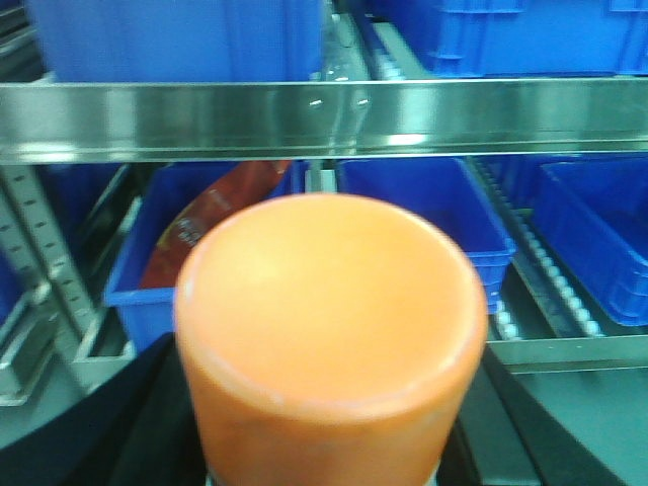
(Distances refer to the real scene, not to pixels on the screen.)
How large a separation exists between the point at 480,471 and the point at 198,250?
0.183 feet

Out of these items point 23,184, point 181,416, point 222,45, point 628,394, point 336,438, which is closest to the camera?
point 336,438

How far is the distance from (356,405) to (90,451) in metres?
0.036

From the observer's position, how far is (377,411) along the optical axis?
0.067 meters

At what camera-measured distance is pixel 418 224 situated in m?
0.091

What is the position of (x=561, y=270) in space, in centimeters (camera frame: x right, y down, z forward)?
(60.2, 12.3, 121.5)

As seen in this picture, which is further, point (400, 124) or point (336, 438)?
point (400, 124)

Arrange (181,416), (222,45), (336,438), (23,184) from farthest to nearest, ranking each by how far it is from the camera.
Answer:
(23,184), (222,45), (181,416), (336,438)

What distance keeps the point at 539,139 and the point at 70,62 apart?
565mm

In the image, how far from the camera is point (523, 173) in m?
1.350

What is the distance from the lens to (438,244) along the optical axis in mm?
87

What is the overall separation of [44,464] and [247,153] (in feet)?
1.834

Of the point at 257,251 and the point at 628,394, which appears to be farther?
the point at 628,394

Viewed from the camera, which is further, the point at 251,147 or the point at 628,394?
the point at 628,394

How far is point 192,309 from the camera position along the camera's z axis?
7.8cm

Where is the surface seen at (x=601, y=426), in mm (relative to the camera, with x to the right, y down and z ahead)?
(606, 433, 1052)

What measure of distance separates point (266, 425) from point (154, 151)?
1.867 ft

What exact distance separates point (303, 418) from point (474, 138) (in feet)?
2.010

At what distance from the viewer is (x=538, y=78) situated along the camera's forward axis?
593 millimetres

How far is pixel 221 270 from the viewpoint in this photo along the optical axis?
0.083m

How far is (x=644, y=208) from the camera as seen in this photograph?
123.3 cm

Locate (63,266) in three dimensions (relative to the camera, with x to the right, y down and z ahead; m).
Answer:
(-0.463, 0.088, 0.940)

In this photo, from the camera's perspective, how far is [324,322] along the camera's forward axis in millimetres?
75
